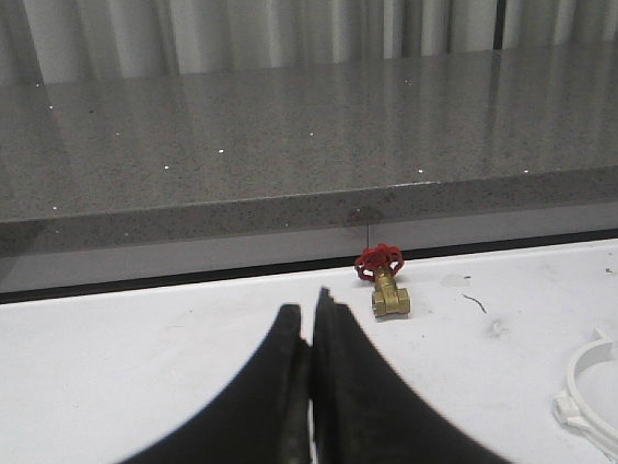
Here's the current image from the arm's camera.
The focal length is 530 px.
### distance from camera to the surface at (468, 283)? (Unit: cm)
I'd estimate 57.0 centimeters.

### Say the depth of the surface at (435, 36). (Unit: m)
Depth: 1.121 meters.

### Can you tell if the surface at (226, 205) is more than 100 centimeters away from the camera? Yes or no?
no

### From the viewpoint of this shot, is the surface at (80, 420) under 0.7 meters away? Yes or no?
yes

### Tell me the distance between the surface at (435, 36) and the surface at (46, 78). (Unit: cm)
80.1 centimeters or so.

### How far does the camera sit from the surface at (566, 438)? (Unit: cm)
Estimated at 39.4 centimeters.

